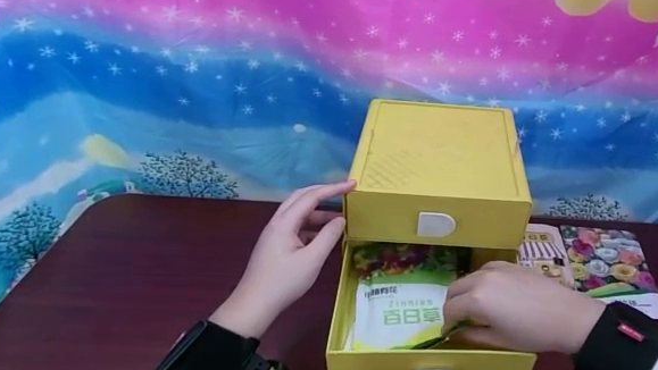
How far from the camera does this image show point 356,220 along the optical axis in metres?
0.570

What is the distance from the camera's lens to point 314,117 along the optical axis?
790mm

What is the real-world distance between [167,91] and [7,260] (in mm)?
281

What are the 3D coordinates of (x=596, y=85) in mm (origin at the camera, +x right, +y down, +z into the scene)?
(372, -151, 686)

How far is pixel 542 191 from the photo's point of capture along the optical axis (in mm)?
798

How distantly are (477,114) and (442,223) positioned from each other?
0.625ft

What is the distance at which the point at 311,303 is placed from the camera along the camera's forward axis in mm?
653

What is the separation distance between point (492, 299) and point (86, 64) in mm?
611

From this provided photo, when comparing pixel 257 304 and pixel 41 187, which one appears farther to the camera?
pixel 41 187

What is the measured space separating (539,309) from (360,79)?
1.207 ft

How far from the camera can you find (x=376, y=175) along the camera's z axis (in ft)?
1.851

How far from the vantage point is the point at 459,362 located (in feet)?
1.622

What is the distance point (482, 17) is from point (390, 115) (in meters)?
0.184

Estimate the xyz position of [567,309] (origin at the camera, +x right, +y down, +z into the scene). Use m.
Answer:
(0.199, 0.119, 0.443)

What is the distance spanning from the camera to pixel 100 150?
86.5 centimetres

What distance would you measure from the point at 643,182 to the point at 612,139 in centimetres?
10.5

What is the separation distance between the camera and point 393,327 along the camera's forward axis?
56.7 cm

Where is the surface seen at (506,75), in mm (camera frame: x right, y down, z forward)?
(236, -161, 685)

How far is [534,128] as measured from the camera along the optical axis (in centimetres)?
72.3
